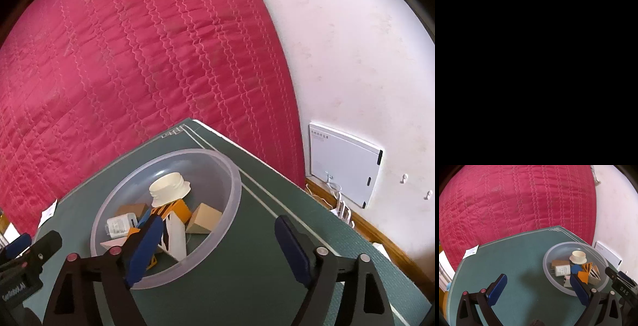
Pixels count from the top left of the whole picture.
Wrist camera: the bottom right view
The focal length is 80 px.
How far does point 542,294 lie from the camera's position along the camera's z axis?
171 mm

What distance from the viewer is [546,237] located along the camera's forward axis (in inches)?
16.23

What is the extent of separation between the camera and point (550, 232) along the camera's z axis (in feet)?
1.533

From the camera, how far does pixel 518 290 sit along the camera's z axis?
18.5cm

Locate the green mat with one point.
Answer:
[516,259]

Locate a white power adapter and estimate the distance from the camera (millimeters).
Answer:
(562, 270), 194 millimeters

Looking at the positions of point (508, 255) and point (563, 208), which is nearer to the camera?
point (508, 255)

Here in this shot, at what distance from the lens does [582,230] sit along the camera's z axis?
0.620 meters

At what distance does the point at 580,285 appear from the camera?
0.242ft

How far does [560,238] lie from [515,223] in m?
0.304

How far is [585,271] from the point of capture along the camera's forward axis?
16.7 centimetres

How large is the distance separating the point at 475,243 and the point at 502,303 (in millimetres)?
512

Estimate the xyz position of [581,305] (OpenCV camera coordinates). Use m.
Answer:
(0.103, 0.130, 0.130)

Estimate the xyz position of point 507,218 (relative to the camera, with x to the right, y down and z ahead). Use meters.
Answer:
(-0.205, -0.220, 0.430)

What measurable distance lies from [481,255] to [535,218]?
413mm

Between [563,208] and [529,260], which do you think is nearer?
[529,260]

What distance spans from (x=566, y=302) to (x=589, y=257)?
19.9 cm

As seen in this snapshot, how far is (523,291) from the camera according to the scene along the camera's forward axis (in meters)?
0.182

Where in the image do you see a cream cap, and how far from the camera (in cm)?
[578, 257], 22.2 cm

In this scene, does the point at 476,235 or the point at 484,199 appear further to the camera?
the point at 476,235

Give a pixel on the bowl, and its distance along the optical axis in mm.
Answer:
(547, 254), 243 mm
